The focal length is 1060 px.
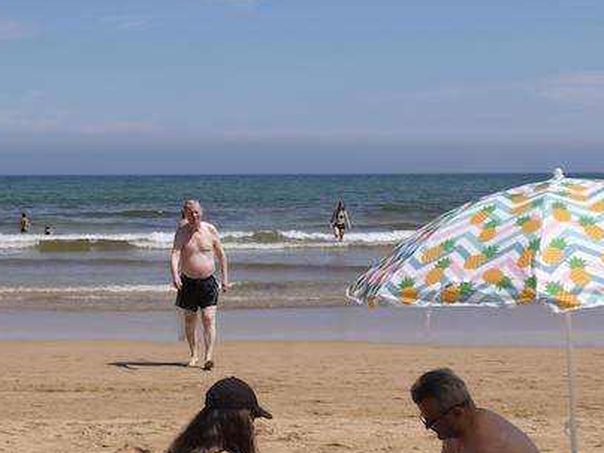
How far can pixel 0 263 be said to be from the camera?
24.8 m

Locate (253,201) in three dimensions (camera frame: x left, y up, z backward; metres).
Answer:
(2.89, 1.48, -62.24)

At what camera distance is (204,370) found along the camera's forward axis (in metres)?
10.6

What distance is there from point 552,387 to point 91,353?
5084mm

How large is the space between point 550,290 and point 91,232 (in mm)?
35134

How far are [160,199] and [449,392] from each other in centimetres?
6016

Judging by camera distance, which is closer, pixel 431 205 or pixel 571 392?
pixel 571 392

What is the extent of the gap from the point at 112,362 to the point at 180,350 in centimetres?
116

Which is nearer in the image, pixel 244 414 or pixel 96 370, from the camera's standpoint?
pixel 244 414

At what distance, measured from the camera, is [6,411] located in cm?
862

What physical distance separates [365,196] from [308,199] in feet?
17.1

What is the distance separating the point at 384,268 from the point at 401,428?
163 inches

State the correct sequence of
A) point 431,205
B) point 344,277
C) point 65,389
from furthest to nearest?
point 431,205
point 344,277
point 65,389

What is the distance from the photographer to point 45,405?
8871 millimetres

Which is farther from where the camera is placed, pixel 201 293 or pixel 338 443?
pixel 201 293

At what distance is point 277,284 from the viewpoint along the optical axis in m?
20.0

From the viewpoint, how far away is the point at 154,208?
53205mm

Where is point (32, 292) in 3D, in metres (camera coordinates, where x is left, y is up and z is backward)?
(4.82, -1.18, -18.64)

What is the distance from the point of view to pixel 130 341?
1299cm

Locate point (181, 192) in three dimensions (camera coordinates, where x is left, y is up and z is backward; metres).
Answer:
(8.73, 2.47, -76.12)

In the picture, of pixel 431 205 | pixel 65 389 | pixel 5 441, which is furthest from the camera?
pixel 431 205

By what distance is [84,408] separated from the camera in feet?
28.8

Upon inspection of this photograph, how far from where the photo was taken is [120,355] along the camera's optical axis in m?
11.8
